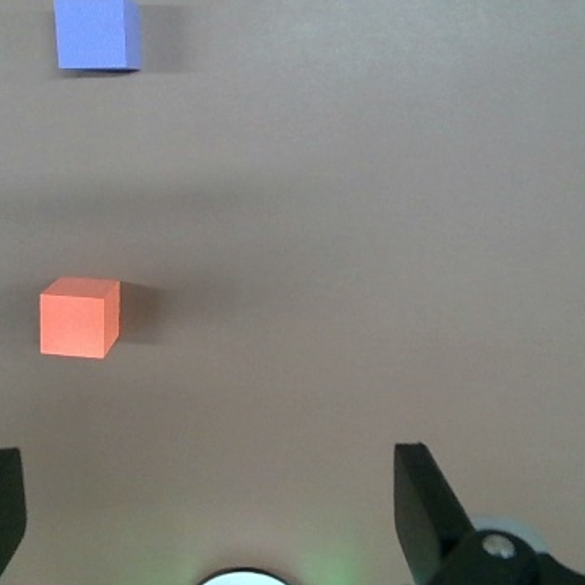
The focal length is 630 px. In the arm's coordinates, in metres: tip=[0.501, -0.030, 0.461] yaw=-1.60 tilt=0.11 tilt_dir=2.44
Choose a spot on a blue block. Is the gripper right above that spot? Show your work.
Blue block: pixel (96, 25)
Where the gripper would land: (268, 191)
Gap right in the picture ~ -0.141 m
Gap up in the picture ~ 0.153 m
Picture right, in the arm's axes = (cos(yaw), sin(yaw)) = (cos(-1.60), sin(-1.60)) = (-0.029, -1.000)
Picture up, in the arm's axes = (-sin(yaw), cos(yaw)) = (1.000, -0.029)
Move = gap right * picture right + gap up * picture up = -0.141 * (-0.029, -1.000) + 0.153 * (1.000, -0.029) = (0.157, 0.137) m
Target = tip + move = (0.501, -0.030) + (0.157, 0.137) = (0.658, 0.107) m
Distance to move = sqrt(0.157**2 + 0.137**2) = 0.208 m
Lined up (within 0.02 m)? 0.208 >= 0.02, so no
